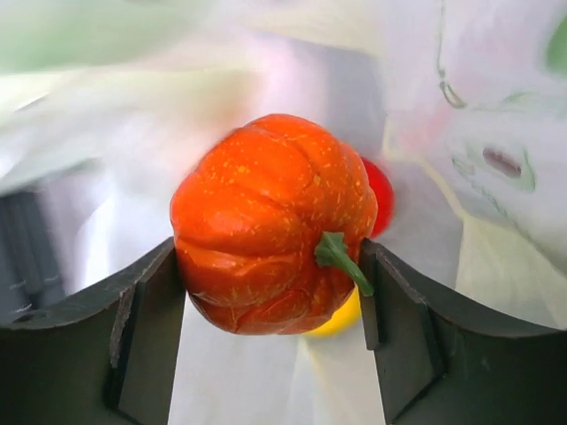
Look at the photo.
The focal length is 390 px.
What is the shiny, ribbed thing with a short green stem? A pumpkin, probably a toy one
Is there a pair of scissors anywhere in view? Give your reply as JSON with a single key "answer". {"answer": "no"}
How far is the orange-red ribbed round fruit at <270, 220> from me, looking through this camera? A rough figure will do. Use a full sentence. As far as I can tell, the orange-red ribbed round fruit at <270, 220> is 116 millimeters from the camera.
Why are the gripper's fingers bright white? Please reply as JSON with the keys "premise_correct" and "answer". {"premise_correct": false, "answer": "The gripper's fingers are not white; they are black."}
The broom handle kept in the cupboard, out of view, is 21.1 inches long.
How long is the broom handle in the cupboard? 21.1 inches
